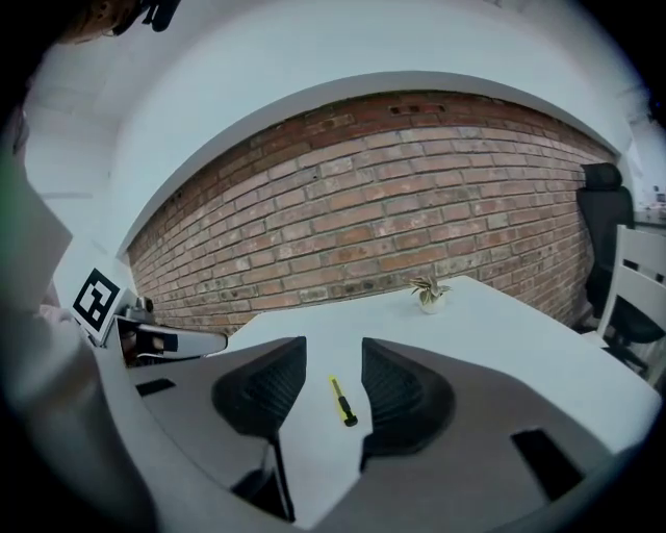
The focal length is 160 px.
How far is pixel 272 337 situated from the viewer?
0.394 m

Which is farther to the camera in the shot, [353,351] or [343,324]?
[343,324]

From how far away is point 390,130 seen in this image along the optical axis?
41.8 cm

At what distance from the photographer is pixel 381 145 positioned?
433mm

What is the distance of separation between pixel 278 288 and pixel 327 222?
0.307m

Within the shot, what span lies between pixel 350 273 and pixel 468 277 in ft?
1.303

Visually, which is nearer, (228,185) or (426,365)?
(426,365)

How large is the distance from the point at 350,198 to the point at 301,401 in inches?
20.40

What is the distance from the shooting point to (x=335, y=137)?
1.478 feet

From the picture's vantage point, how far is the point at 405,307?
0.384 meters

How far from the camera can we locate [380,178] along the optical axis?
0.454m

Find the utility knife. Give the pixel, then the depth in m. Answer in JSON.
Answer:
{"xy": [339, 401], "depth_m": 0.178}

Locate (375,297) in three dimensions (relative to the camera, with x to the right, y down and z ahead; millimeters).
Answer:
(132, 110, 501)

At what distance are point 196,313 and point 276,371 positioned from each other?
1.002m

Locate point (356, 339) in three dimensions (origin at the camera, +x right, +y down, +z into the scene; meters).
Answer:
(0.045, 0.163, 0.314)

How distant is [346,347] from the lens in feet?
0.982

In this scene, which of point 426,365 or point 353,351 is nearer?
point 426,365

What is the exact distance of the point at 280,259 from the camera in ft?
1.807
